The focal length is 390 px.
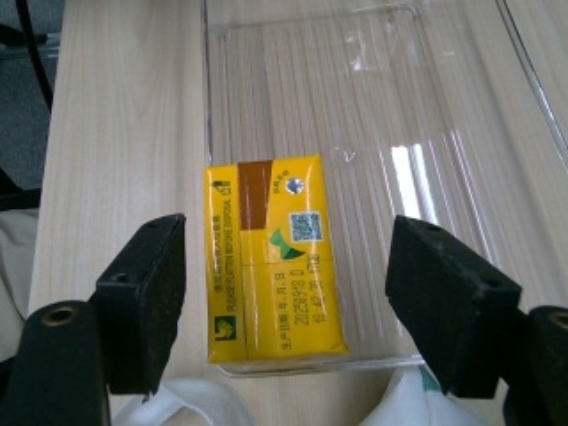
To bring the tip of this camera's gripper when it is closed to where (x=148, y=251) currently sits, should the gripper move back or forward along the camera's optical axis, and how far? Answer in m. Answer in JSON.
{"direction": "back", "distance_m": 0.035}

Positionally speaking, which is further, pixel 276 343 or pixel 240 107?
pixel 240 107

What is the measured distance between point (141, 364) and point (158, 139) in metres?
0.221

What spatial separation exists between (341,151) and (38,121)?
103.3cm

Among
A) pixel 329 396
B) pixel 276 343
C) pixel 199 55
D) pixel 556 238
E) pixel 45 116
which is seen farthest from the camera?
pixel 45 116

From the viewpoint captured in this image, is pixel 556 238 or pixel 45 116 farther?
pixel 45 116

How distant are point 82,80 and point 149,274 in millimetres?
274

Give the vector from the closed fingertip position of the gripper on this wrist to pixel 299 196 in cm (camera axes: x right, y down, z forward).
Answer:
(0.6, -1.2, 1.2)

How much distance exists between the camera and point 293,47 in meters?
0.298

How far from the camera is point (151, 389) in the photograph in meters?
0.071

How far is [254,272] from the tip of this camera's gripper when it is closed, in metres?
0.014

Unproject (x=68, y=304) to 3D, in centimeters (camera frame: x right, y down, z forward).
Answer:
(-3.8, 1.6, 6.5)

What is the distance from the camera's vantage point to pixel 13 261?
12.57 inches

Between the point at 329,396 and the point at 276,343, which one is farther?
the point at 329,396

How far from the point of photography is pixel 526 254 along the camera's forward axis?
0.788 feet

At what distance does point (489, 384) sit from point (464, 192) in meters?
0.202

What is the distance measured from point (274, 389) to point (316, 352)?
11.4cm

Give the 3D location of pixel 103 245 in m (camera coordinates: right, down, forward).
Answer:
(-0.115, 0.021, 0.236)

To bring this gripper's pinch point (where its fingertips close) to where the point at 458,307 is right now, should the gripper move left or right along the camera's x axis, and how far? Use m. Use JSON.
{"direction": "right", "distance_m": 0.033}

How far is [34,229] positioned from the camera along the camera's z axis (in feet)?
1.084

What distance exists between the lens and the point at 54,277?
22.8cm

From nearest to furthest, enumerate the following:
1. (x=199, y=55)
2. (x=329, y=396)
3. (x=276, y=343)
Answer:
(x=276, y=343), (x=329, y=396), (x=199, y=55)

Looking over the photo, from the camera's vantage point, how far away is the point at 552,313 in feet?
0.222

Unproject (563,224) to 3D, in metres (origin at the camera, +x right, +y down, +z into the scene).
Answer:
(0.169, 0.007, 0.248)

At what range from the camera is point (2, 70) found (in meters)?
1.050

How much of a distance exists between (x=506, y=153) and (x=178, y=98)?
0.228 metres

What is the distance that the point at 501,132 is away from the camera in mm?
272
